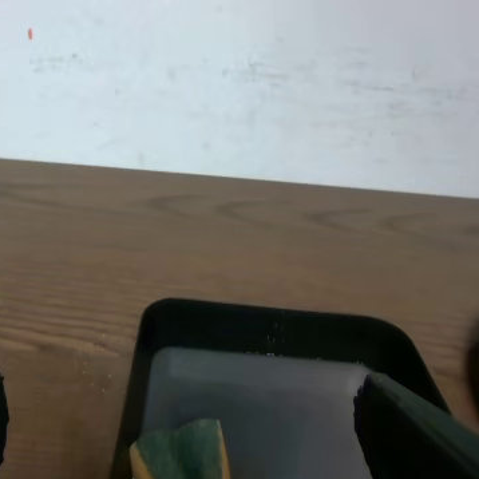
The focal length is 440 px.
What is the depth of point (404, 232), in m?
0.514
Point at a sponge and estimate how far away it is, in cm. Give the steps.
Location: (181, 455)
Edge pixels: (130, 450), (225, 450)
Apparent span = 225 − 130 = 95 px
Actual span ≈ 4.9 cm
Distance = focal length × actual span ÷ apparent span = 440 × 4.9 ÷ 95 = 22.7 cm
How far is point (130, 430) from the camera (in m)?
0.240
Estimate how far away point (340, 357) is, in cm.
32.2
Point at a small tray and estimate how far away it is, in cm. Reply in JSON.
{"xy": [261, 365], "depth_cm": 31.4}
